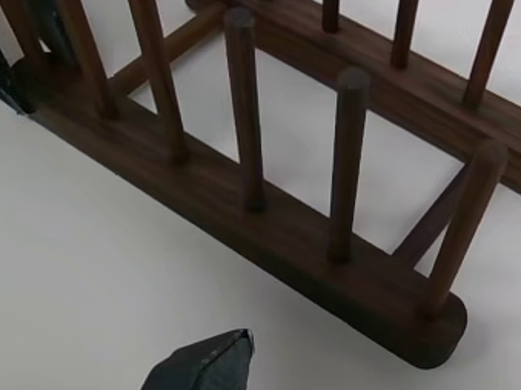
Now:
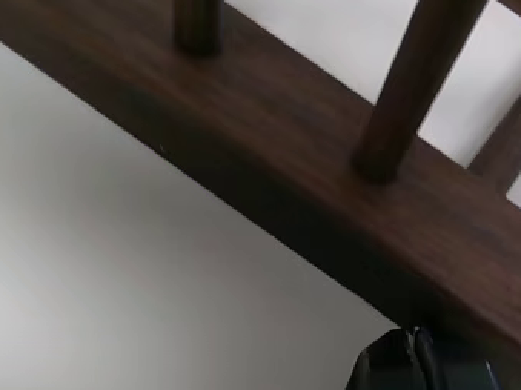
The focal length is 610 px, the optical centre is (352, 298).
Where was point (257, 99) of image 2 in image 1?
[283, 230]
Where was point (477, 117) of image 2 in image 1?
[414, 218]
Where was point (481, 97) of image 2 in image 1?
[418, 206]
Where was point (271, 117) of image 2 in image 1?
[290, 238]
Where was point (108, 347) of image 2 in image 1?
hidden
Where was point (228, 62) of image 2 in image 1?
[269, 213]
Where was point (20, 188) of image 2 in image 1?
[177, 281]
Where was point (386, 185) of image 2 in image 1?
[345, 265]
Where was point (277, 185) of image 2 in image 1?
[294, 270]
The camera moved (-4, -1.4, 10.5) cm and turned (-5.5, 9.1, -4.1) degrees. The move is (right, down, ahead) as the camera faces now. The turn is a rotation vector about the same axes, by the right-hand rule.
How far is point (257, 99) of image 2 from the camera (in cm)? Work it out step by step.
Same point in image 1: (283, 230)
Lens distortion: small
Without the rotation = (283, 230) rotated by (5.5, -9.1, 4.1) degrees = (188, 158)
Shift in x = 188 - 257 = -69 px
Pixels from centre = 188 - 352 = -164 px
Depth = (focal length * move right - pixels from centre * move ahead) / shift = (610 * (-4) - (-164) * 10.5) / (-69) = (-2440 - (-1722)) / (-69) = -718 / (-69) = 10.4 cm
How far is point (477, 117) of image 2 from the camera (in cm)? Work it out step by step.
Same point in image 1: (414, 218)
Lens distortion: small
Without the rotation = (414, 218) rotated by (5.5, -9.1, 4.1) degrees = (325, 159)
Shift in x = 325 - 477 = -152 px
Pixels from centre = 325 - 352 = -27 px
Depth = (focal length * move right - pixels from centre * move ahead) / shift = (610 * (-4) - (-27) * 10.5) / (-152) = (-2440 - (-283.5)) / (-152) = -2156.5 / (-152) = 14.2 cm
